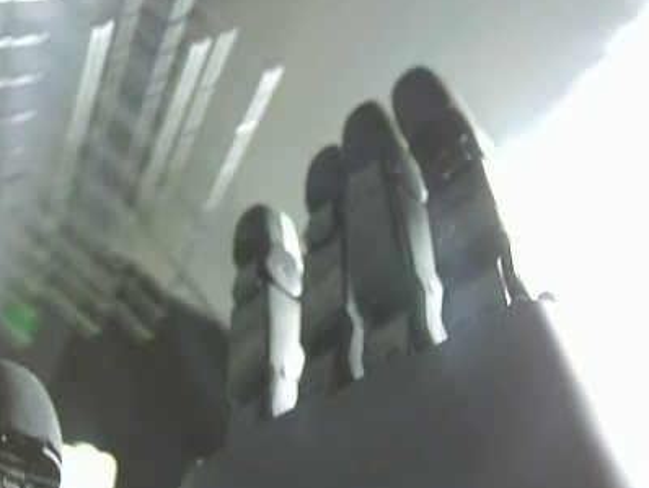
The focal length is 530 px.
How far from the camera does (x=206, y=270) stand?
1.635 ft

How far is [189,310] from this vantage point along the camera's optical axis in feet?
1.713

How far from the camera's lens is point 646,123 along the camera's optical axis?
1.111 feet

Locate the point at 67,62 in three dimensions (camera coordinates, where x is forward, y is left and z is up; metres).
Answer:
(0.328, 0.155, 0.109)

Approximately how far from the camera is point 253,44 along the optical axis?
407mm

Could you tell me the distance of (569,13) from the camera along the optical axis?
33.4 cm

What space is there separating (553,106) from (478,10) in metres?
0.078

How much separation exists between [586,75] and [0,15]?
333mm

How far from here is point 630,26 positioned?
1.066 feet

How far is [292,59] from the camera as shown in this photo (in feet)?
1.326

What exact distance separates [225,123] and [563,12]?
249 mm

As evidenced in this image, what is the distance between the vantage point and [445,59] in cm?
36.7

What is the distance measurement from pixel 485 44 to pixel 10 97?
0.957 ft

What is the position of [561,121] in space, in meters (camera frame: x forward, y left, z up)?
(0.354, -0.154, 0.079)

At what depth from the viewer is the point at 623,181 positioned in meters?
0.354

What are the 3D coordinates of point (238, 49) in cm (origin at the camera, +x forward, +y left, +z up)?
(41.2, 6.5, 14.5)
